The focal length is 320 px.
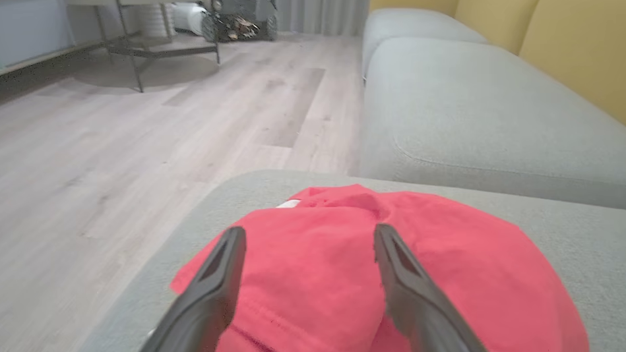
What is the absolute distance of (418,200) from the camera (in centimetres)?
22.0

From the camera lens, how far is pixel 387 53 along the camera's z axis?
47.77 inches

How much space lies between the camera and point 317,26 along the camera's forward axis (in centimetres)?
345.9

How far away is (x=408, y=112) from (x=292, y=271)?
0.586 meters

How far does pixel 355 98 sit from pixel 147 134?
1062 mm

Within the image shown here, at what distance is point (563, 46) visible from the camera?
3.506ft

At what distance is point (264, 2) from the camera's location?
9.870 feet

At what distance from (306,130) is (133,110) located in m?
0.839

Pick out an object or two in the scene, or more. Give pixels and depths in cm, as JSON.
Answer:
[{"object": "wooden floor", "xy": [51, 154], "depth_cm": 116.9}, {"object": "garment", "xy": [314, 285], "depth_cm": 16.4}]

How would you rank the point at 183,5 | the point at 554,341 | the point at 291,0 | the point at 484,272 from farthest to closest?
the point at 291,0 → the point at 183,5 → the point at 484,272 → the point at 554,341

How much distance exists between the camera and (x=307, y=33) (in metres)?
3.465

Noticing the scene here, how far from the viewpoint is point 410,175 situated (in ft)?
1.826

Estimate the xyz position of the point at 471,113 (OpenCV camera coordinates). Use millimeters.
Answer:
(314, -124, 656)

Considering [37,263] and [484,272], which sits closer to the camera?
[484,272]

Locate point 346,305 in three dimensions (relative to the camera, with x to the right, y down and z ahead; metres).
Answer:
(0.016, 0.063, 0.152)

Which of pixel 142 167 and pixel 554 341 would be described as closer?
pixel 554 341

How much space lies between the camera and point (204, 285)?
0.078 metres

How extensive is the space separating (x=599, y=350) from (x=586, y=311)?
0.115ft
